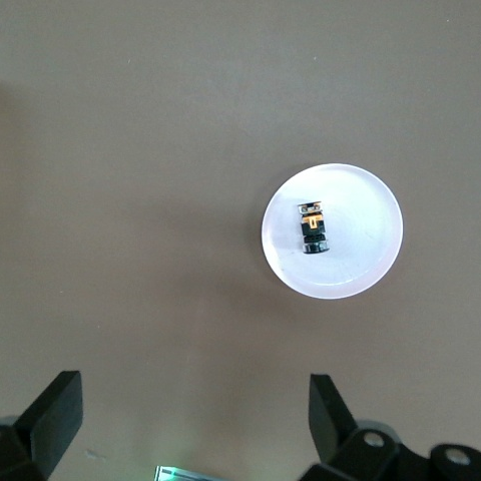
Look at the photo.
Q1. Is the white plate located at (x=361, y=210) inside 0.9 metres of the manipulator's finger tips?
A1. Yes

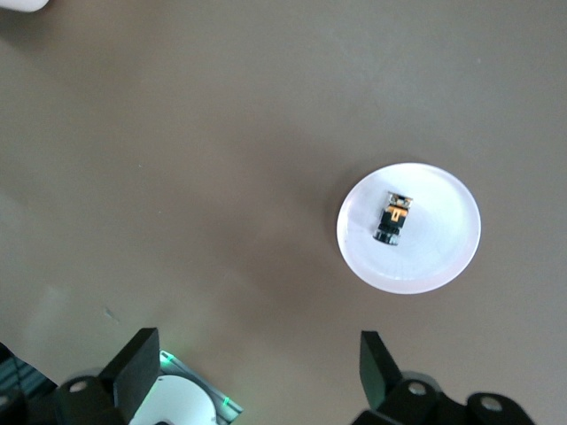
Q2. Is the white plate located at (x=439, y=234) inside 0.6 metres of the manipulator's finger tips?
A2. Yes

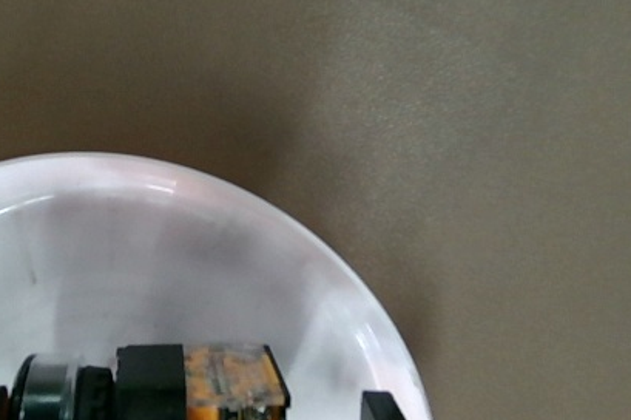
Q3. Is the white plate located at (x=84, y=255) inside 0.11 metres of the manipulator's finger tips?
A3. Yes

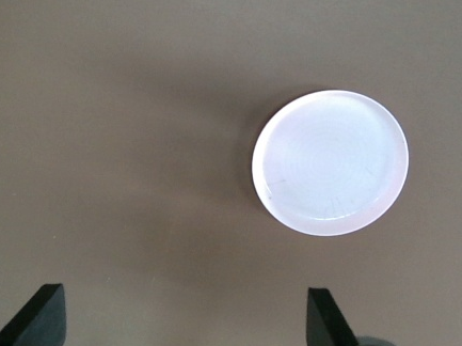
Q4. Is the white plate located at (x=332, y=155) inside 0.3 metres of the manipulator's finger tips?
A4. No

